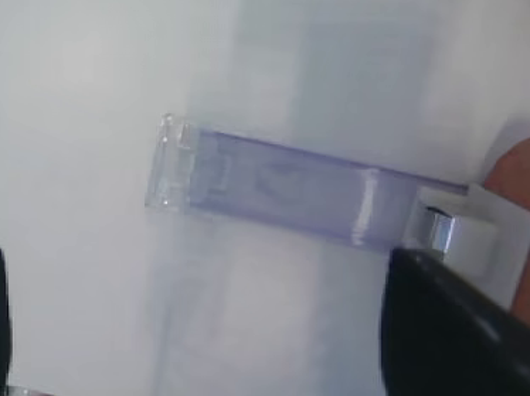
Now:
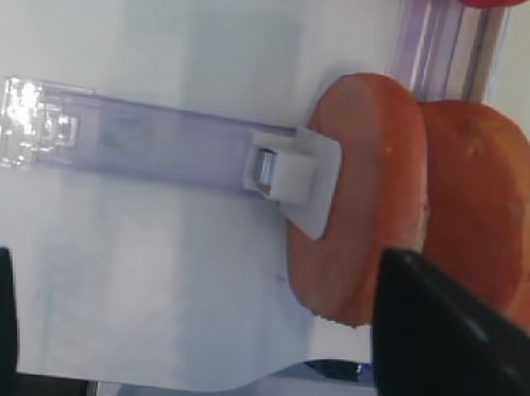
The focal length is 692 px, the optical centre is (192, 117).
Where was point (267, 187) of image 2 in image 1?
[437, 252]
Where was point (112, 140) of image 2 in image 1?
[264, 185]
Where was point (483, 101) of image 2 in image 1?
out of view
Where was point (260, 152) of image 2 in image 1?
[427, 210]
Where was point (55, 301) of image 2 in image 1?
[195, 348]
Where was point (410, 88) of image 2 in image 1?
out of view
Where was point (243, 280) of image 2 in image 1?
hidden
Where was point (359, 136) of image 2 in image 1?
out of view
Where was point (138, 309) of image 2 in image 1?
[279, 364]
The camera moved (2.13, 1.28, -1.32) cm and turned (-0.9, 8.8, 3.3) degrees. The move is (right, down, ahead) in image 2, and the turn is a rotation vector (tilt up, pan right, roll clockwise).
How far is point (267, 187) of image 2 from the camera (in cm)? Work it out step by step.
Match in image 1: (437, 252)
Lens distortion: small
Without the rotation = (437, 252) rotated by (0.9, -8.8, -3.3) degrees = (329, 225)
Shift in x = 329 − 267 = 62 px
Pixels from centre = 329 − 192 = 137 px
Depth = (focal length × move right − pixels from centre × move ahead) ÷ shift = (692 × 2.13 − 137 × (-1.32)) ÷ 62 = (1473.96 − (-180.84)) ÷ 62 = 1654.8 ÷ 62 = 26.7 cm
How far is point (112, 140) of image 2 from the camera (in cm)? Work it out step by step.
Match in image 1: (264, 185)
Lens distortion: small
Without the rotation = (264, 185) rotated by (0.9, -8.8, -3.3) degrees = (161, 173)
Shift in x = 161 − 112 = 49 px
Pixels from centre = 161 − 192 = -31 px
Depth = (focal length × move right − pixels from centre × move ahead) ÷ shift = (692 × 2.13 − (-31) × (-1.32)) ÷ 49 = (1473.96 − 40.92) ÷ 49 = 1433.04 ÷ 49 = 29.2 cm
